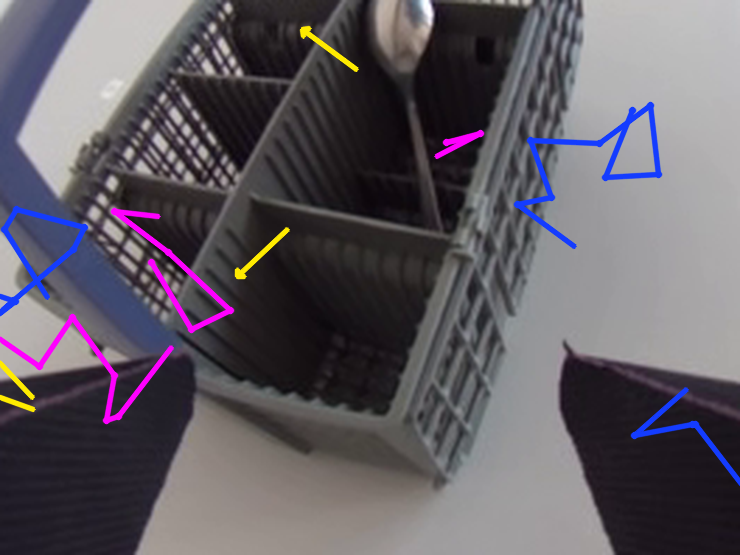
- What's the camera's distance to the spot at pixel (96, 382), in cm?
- 8 cm
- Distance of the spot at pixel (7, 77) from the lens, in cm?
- 11 cm
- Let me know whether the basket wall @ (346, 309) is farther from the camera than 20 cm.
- yes
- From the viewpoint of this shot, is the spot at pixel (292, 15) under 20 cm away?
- no
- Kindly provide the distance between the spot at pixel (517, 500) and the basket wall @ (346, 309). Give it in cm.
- 10 cm
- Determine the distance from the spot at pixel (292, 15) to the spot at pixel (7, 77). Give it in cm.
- 17 cm
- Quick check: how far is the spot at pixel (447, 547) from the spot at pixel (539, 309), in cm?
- 11 cm
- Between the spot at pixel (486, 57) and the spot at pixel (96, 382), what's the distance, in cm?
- 21 cm
